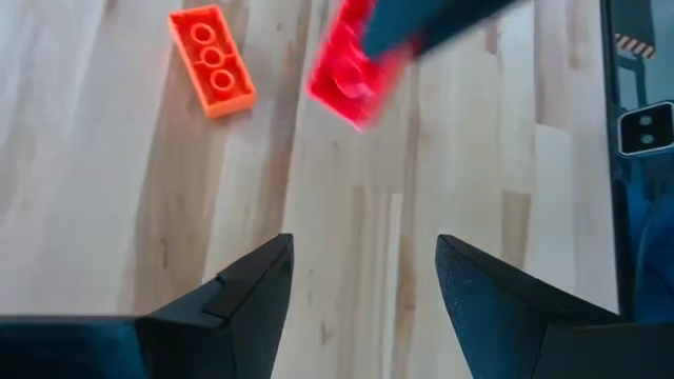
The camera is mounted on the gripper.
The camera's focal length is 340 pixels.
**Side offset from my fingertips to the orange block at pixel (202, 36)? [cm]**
9.8 centimeters to the left

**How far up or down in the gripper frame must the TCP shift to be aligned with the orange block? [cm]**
7.6 centimeters up

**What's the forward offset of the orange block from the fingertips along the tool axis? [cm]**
roughly 14.1 centimeters

